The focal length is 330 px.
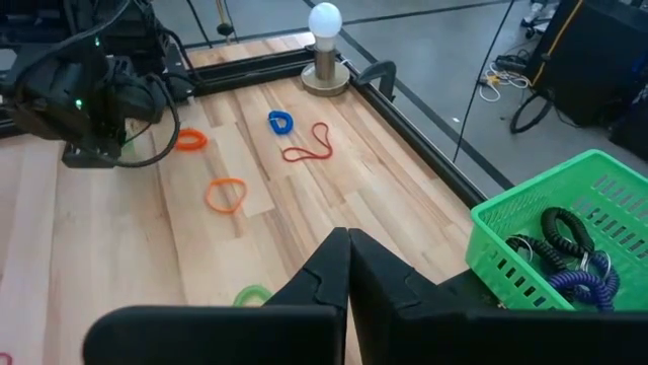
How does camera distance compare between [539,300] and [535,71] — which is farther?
[535,71]

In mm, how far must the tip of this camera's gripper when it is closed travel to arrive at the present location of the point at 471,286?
175

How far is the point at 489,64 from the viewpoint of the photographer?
247.0 centimetres

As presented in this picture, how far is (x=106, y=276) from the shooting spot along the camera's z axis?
377 mm

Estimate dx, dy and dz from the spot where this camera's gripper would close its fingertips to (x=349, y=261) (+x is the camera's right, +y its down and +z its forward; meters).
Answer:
(-0.003, 0.001, -0.027)

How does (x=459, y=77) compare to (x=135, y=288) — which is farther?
(x=459, y=77)

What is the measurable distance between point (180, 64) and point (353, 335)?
0.573 metres

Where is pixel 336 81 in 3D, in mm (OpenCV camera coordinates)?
(30, -202, 644)

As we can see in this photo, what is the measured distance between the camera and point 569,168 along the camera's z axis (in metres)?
0.256

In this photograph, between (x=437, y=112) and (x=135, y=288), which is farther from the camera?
(x=437, y=112)

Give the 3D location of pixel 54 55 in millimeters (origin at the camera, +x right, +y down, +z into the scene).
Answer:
(-248, -120, 301)

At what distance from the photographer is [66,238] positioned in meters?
0.407

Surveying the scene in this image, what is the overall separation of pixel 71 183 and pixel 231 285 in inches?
11.67

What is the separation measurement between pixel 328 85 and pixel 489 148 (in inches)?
59.23

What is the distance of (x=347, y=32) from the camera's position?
2.771 metres

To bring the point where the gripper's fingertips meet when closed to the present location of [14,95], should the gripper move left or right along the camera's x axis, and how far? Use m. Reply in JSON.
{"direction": "left", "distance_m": 0.274}

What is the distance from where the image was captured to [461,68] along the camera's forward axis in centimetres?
242.8

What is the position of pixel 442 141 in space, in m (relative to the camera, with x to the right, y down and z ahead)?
(0.687, -0.243, 1.847)

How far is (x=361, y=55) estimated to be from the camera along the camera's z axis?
8.219 ft

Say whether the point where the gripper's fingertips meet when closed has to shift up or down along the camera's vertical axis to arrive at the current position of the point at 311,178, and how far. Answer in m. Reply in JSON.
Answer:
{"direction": "up", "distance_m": 0.027}

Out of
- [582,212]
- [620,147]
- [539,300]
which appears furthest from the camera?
[620,147]

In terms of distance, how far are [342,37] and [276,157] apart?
2.495 meters

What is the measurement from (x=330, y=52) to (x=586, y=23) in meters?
1.978

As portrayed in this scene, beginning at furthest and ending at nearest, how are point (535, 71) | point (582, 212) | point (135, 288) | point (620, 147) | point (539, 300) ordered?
point (535, 71) > point (620, 147) > point (135, 288) > point (582, 212) > point (539, 300)

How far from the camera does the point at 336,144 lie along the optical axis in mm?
549

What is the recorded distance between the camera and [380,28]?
2844 mm

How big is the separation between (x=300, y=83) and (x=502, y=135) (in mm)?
1666
